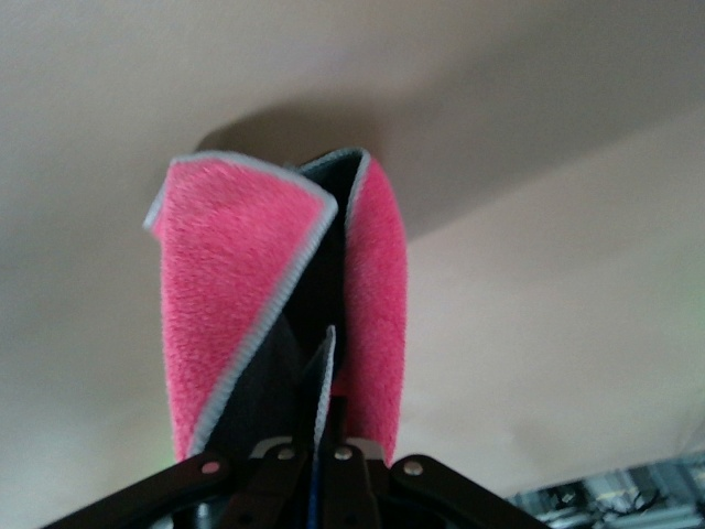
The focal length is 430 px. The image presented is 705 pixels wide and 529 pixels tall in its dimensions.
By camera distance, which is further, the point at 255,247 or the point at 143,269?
the point at 143,269

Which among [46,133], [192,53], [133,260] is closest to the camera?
[192,53]

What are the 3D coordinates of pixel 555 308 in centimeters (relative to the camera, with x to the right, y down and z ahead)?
(16.1, 3.4, 34.2)

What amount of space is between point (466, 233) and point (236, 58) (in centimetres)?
17.2

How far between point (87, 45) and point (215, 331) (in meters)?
0.15

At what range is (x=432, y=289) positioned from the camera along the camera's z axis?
0.32m

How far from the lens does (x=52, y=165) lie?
0.761ft

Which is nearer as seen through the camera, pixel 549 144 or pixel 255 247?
pixel 255 247

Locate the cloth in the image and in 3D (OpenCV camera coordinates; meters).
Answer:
(227, 258), at (-0.052, -0.003, 0.175)

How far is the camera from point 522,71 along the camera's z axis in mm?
213

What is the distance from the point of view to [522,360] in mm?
392

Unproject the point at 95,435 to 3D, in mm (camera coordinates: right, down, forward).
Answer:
(-271, 177, 440)

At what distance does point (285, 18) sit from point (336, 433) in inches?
6.91

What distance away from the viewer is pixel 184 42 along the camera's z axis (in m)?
0.20

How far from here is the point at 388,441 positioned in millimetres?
161

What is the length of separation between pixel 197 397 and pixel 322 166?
0.13 m

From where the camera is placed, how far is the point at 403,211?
0.877 feet

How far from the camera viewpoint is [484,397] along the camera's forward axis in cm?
43.3
